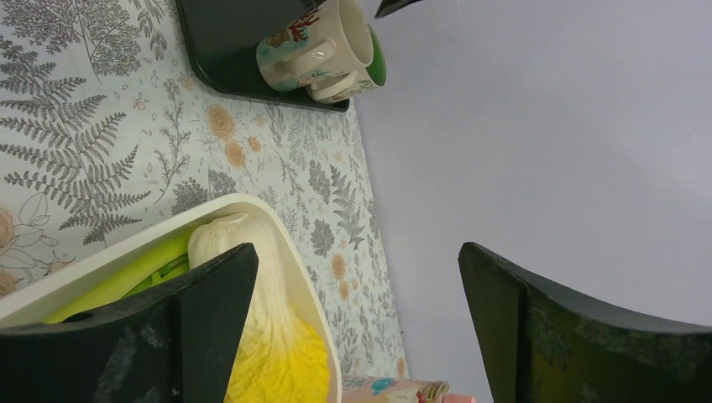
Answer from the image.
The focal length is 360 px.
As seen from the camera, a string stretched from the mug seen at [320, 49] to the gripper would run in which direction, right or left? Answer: right
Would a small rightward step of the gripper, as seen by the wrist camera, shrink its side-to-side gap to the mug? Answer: no
